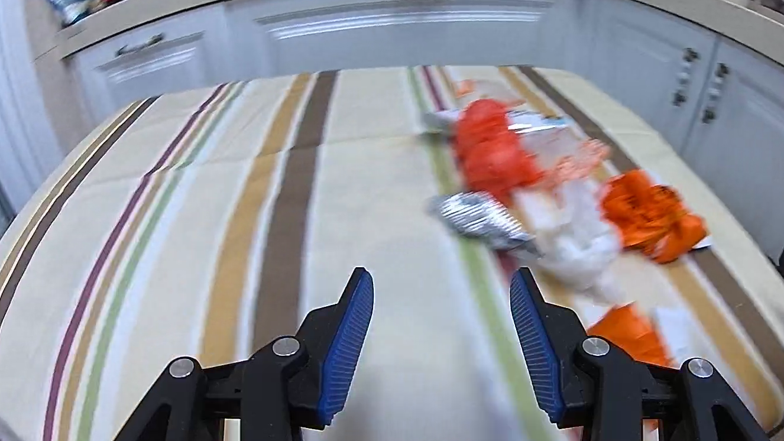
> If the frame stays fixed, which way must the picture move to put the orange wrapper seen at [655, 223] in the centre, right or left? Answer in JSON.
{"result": "left"}
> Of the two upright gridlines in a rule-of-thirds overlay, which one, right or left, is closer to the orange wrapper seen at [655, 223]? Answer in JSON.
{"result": "right"}
